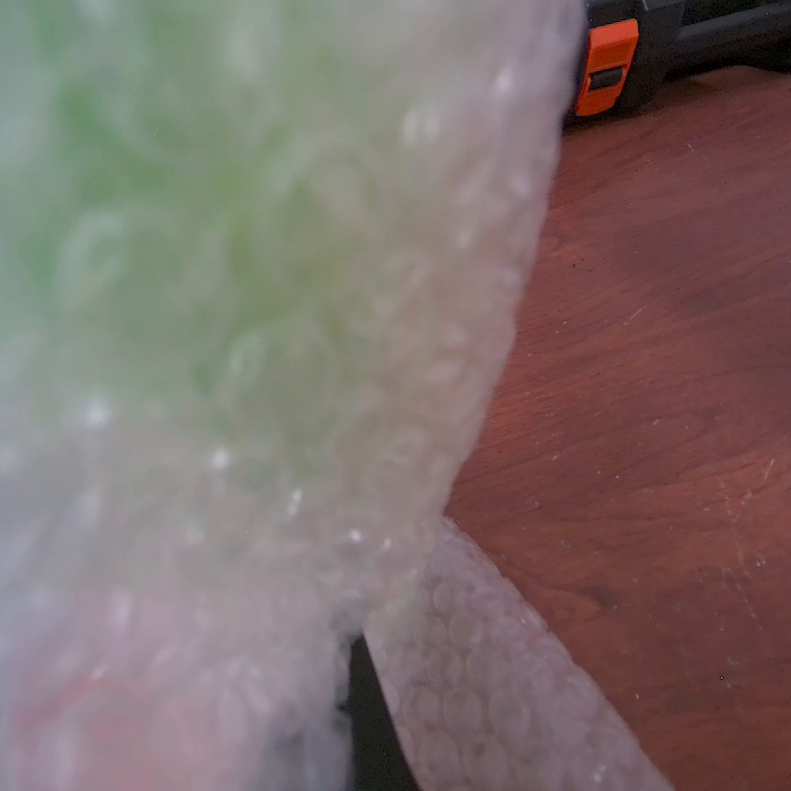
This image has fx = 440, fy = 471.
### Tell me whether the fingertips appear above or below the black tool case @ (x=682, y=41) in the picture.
below

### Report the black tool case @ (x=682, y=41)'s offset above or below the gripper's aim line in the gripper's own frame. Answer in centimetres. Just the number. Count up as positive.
15

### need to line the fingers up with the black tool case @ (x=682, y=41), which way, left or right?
right

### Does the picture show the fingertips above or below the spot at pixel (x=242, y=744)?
above

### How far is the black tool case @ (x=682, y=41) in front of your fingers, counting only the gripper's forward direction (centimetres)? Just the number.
32

